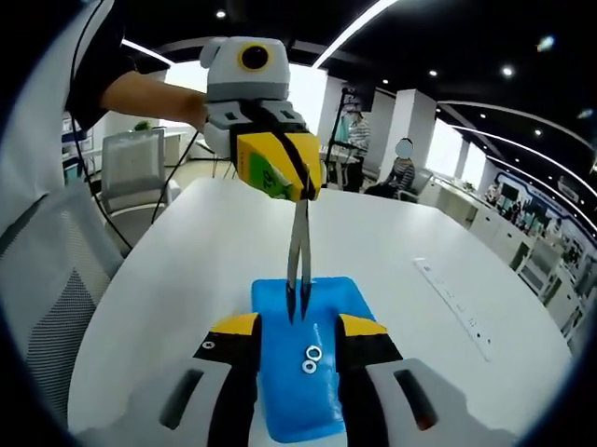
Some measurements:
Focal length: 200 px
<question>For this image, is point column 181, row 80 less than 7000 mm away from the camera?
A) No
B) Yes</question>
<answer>B</answer>
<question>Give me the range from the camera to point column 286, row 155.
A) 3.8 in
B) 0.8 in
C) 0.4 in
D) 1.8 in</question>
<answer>A</answer>
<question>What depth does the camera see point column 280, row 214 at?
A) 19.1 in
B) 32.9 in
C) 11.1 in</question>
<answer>A</answer>
